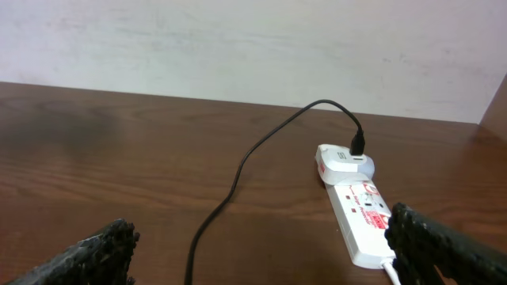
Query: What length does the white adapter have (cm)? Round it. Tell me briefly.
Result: That's around 16 centimetres.
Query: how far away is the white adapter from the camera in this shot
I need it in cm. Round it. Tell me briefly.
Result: That's 33 centimetres.
